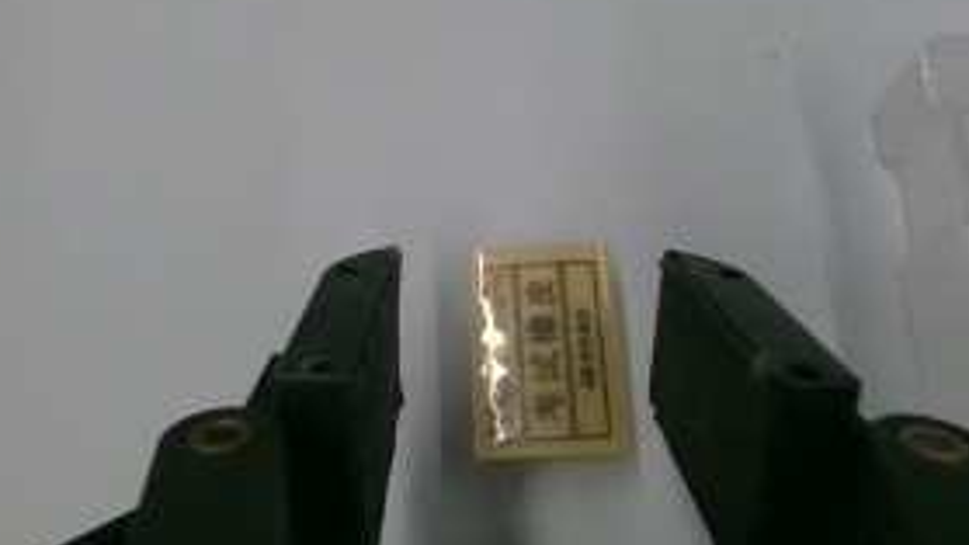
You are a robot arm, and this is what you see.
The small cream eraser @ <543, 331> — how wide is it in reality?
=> 22 millimetres.
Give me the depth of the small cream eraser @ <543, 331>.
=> 116 millimetres.
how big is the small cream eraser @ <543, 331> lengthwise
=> 32 millimetres.
